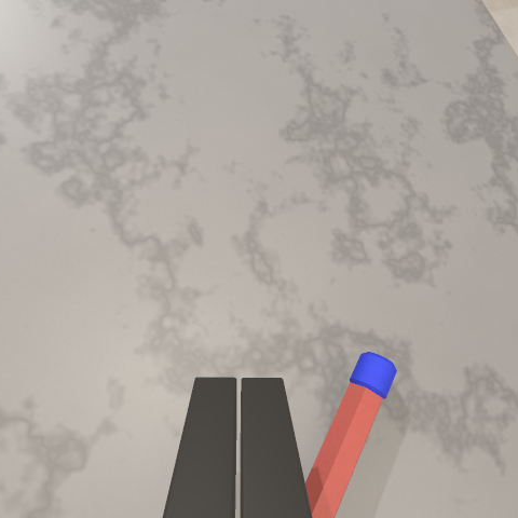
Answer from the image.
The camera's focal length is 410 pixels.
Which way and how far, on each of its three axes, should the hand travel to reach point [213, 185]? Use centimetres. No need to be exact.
left 1 / up 4 / forward 5

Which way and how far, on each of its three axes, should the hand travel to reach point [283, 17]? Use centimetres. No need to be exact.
right 2 / up 9 / forward 9

